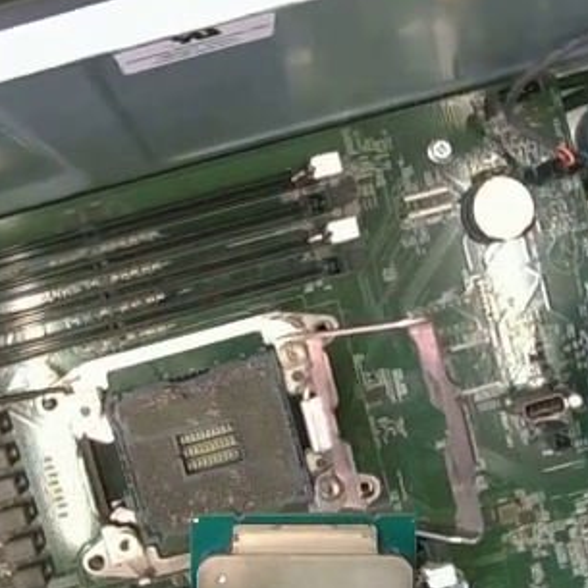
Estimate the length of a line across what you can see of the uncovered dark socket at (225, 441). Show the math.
Physical size ≈ 5.8 cm
Endpoints: (124, 467), (294, 425)
Apparent size = √((294 - 124)² + (467 - 425)²) = 175 px
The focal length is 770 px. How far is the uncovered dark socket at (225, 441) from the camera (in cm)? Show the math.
Depth = focal length × physical size / apparent size = 770 × 5.8 / 175 = 25.5 cm
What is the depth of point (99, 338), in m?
0.253
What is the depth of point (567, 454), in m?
0.261
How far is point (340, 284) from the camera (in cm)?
25.5
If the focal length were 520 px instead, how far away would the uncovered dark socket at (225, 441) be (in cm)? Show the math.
Depth = focal length × physical size / apparent size = 520 × 5.8 / 175 = 17.2 cm
